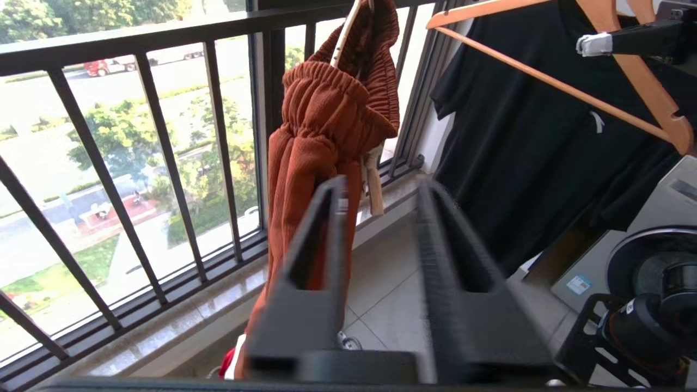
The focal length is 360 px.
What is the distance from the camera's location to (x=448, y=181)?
948 mm

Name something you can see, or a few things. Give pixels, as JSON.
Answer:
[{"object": "washing machine", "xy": [653, 256]}]

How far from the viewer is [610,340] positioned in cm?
52.1
